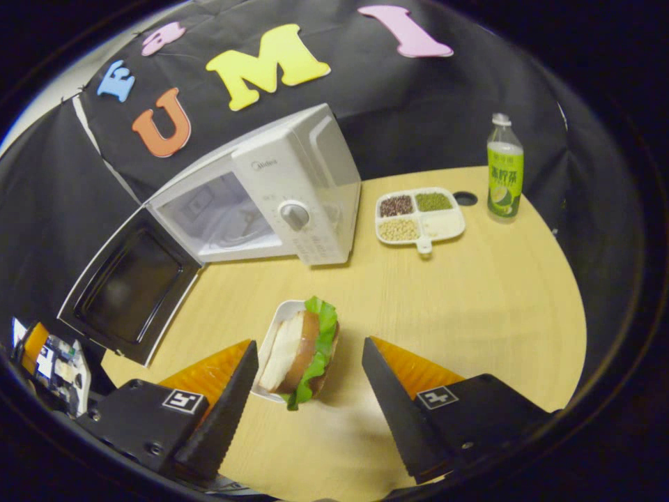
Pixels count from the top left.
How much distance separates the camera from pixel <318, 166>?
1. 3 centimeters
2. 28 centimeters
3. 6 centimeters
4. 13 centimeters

2

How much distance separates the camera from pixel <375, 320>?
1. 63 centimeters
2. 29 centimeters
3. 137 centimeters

2

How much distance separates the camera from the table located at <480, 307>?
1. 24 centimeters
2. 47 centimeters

1

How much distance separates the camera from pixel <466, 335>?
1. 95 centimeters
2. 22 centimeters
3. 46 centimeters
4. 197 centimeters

2

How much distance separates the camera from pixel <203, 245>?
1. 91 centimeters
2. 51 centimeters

2

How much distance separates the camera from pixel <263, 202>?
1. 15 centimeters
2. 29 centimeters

2

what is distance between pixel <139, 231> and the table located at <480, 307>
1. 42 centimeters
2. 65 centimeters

2

